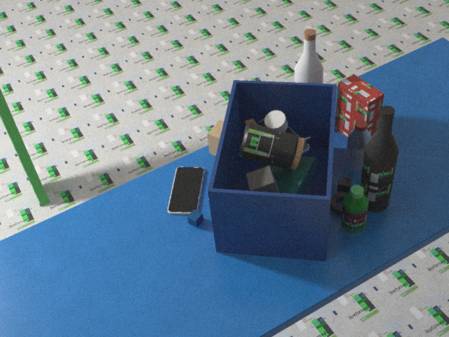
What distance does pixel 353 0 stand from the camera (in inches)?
147.42

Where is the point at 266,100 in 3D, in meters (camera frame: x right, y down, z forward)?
(0.108, -0.177, 1.579)

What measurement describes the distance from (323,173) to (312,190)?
66mm

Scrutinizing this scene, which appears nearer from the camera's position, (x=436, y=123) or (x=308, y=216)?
(x=308, y=216)

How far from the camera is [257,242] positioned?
4.620ft

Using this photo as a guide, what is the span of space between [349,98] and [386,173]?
27.7 centimetres

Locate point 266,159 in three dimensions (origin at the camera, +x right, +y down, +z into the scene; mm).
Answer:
(97, -20, 1423)

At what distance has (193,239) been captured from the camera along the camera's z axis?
1.49m

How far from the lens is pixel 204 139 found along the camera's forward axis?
9.805 ft

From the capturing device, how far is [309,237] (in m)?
1.36

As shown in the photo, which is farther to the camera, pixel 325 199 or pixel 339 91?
pixel 339 91

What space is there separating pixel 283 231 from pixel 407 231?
0.32m

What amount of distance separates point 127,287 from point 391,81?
1009 mm

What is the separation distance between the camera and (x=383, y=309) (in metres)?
2.28

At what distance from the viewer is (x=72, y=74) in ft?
11.29

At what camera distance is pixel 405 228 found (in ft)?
4.82

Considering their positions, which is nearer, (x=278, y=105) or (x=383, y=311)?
(x=278, y=105)
